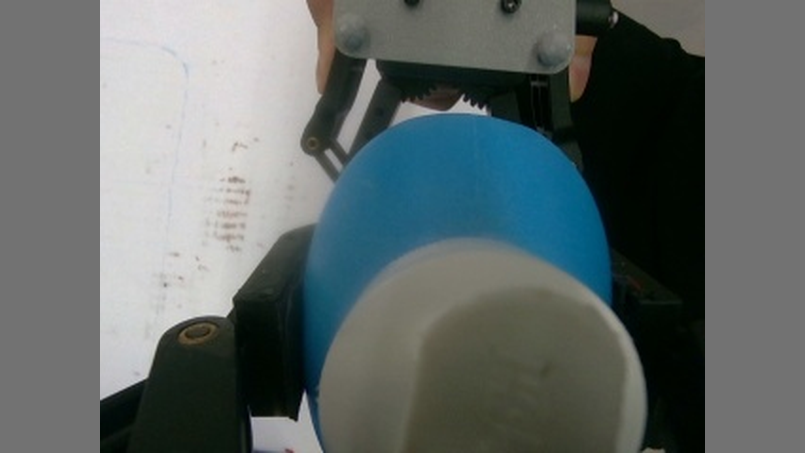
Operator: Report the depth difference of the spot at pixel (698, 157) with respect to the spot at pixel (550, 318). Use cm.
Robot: The spot at pixel (698, 157) is more remote from the camera than the spot at pixel (550, 318) by 35.3cm.
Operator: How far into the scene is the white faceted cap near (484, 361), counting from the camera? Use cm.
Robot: The distance from the camera to the white faceted cap near (484, 361) is 5.5cm.
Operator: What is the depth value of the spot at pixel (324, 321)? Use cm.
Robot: From the lens, the spot at pixel (324, 321) is about 7.8cm away.
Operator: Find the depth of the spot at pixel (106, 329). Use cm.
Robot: In this image, the depth of the spot at pixel (106, 329) is roughly 39.9cm.
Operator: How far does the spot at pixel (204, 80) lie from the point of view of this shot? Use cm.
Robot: Seen from the camera, the spot at pixel (204, 80) lies at a depth of 39.4cm.
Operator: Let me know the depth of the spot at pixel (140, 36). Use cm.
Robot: From the lens, the spot at pixel (140, 36) is about 39.2cm away.
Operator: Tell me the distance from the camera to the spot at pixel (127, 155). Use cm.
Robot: Seen from the camera, the spot at pixel (127, 155) lies at a depth of 39.6cm.
